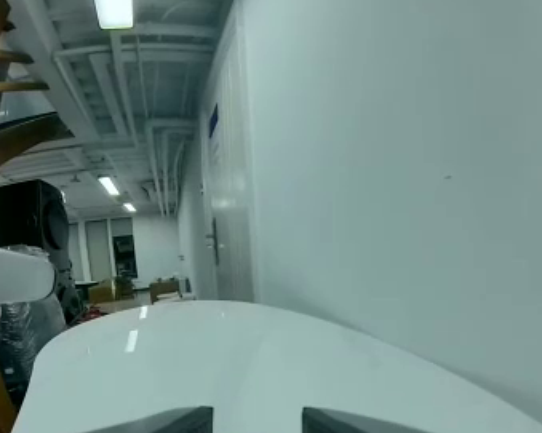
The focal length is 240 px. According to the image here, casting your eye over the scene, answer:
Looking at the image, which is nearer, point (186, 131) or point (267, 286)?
point (267, 286)

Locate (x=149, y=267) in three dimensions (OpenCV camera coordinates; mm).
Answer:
(-2151, 816, 3924)

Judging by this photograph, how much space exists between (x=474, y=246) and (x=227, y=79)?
1.15 meters

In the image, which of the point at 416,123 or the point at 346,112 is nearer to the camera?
the point at 416,123

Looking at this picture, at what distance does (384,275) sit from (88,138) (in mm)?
2693

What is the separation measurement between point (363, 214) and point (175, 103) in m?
2.07

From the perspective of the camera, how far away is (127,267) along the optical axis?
3.86m

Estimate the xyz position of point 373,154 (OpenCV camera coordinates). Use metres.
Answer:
(0.154, -0.100, 0.372)

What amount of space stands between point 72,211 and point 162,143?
242.5 centimetres

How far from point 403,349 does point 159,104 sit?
7.521 ft

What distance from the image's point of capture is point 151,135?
210.5 centimetres

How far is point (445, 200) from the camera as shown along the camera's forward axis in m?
0.26

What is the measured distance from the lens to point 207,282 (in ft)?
6.61

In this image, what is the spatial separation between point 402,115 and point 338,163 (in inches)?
5.80

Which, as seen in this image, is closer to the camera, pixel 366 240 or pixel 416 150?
pixel 416 150

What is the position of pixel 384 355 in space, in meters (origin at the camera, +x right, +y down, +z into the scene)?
(0.168, 0.188, 0.289)

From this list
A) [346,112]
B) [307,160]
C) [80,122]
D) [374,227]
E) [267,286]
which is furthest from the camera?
[80,122]

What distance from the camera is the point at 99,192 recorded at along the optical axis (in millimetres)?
3312

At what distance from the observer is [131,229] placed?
3851 millimetres

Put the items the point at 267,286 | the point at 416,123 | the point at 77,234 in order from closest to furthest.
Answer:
the point at 416,123, the point at 267,286, the point at 77,234

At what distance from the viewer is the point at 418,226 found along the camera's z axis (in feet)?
0.98

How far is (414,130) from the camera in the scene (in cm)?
30.2

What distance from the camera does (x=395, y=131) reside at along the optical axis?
0.33 metres
